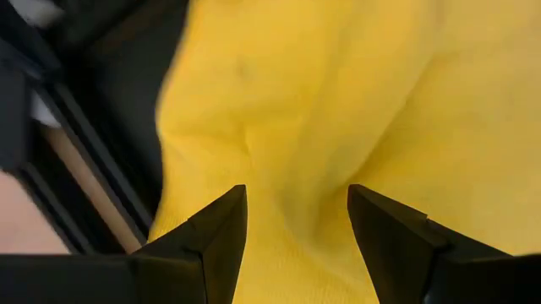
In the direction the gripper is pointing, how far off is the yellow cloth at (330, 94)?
29 millimeters.
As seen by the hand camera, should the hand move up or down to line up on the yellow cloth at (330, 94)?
Up.
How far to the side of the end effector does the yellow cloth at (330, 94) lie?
Right by 16 millimeters.
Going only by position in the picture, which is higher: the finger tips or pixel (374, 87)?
Pixel (374, 87).
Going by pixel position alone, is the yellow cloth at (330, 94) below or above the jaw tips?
Above.
